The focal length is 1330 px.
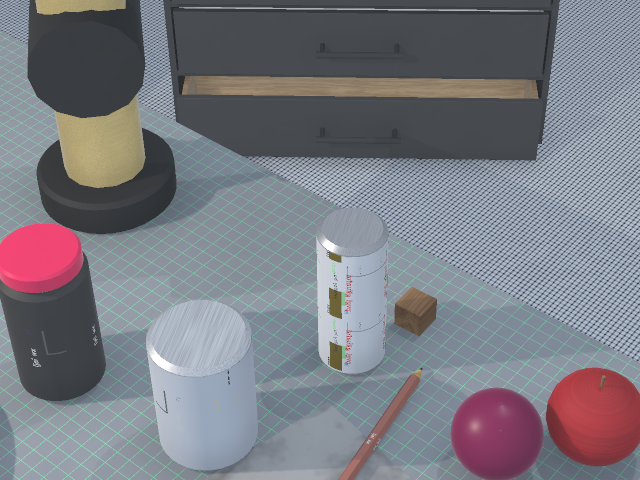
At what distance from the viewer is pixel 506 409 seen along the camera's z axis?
92.8cm

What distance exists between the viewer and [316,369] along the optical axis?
1.047m

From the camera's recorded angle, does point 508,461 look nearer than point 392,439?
Yes

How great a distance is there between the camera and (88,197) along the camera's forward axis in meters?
1.152

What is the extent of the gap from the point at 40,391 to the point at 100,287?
5.23 inches

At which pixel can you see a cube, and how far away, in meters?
(415, 311), 1.059 meters

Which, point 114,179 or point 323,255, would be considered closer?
point 323,255

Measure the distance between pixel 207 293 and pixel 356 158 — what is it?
4.112ft

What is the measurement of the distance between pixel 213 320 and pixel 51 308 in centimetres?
12.0

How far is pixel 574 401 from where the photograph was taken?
941mm

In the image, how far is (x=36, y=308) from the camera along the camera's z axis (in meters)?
0.951

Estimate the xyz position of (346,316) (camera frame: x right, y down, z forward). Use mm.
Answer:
(20, 57, 995)

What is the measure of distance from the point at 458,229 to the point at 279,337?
1.159 meters

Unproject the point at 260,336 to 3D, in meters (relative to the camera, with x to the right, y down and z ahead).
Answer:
(-0.048, 0.078, 1.075)

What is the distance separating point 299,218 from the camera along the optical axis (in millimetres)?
1182

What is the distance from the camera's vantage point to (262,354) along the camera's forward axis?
106.0 cm

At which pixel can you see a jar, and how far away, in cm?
(51, 312), 95.6 cm

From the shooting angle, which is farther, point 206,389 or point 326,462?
point 326,462

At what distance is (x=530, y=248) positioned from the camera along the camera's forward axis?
2162 mm
